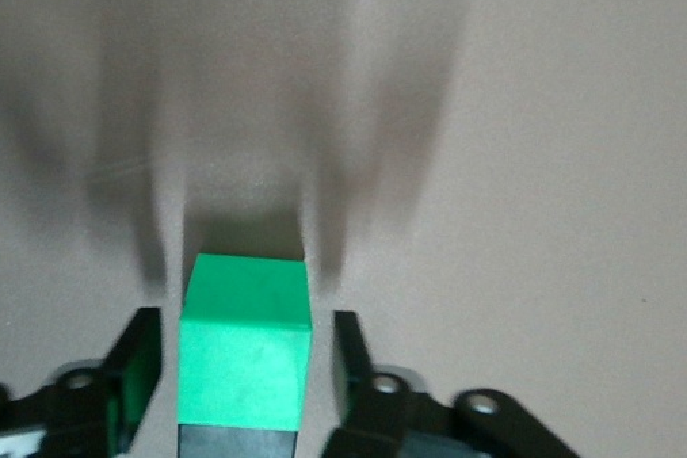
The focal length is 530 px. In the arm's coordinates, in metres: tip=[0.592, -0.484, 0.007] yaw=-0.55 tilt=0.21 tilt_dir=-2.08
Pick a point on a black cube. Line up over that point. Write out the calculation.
Black cube: pixel (235, 453)
Where the gripper would land: (246, 360)
Gap right in the image: about -0.002 m
Gap up in the image: about -0.012 m
Image right, in the arm's axes = (cos(yaw), sin(yaw)) = (cos(-0.55), sin(-0.55)) = (0.853, -0.523)
Image up, in the arm's axes = (-sin(yaw), cos(yaw)) = (0.523, 0.853)
Move = gap right * image right + gap up * image up = -0.002 * (0.853, -0.523) + (-0.012) * (0.523, 0.853) = (-0.008, -0.009) m
New position = tip + move = (0.592, -0.484) + (-0.008, -0.009) = (0.584, -0.493) m
Distance to move = sqrt((-0.008)^2 + (-0.009)^2) = 0.012 m
Lined up already (within 0.02 m)? 0.012 < 0.02, so yes
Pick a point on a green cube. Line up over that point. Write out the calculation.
Green cube: pixel (243, 351)
Where the gripper would land: (246, 360)
Gap right in the image: about 0.002 m
Gap up in the image: about 0.022 m
Image right, in the arm's axes = (cos(yaw), sin(yaw)) = (cos(-0.55), sin(-0.55)) = (0.853, -0.523)
Image up, in the arm's axes = (-sin(yaw), cos(yaw)) = (0.523, 0.853)
Move = gap right * image right + gap up * image up = 0.002 * (0.853, -0.523) + 0.022 * (0.523, 0.853) = (0.013, 0.018) m
New position = tip + move = (0.592, -0.484) + (0.013, 0.018) = (0.605, -0.466) m
Distance to move = sqrt(0.013^2 + 0.018^2) = 0.022 m
Lined up already (within 0.02 m)? 0.022 >= 0.02, so no
